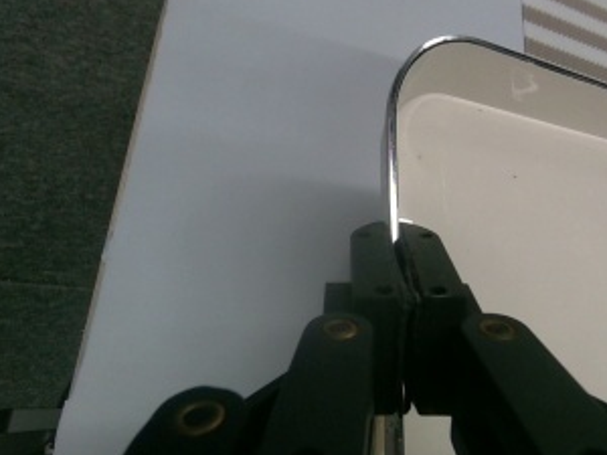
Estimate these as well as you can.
### How far from the camera would you say the surface at (187, 352) is? Round it.
0.15 meters

### How far from the camera would you say the surface at (130, 304) is? Round it.
0.15 meters

### How far from the camera would you say the surface at (175, 170) is? Round it.
0.17 meters

### How far from the camera would you say the surface at (375, 150) is? Round it.
0.19 meters

### How far from the camera would you say the surface at (320, 158) is? Round it.
0.18 meters

### How far from the camera would you say the surface at (191, 27) is? Round it.
0.18 meters

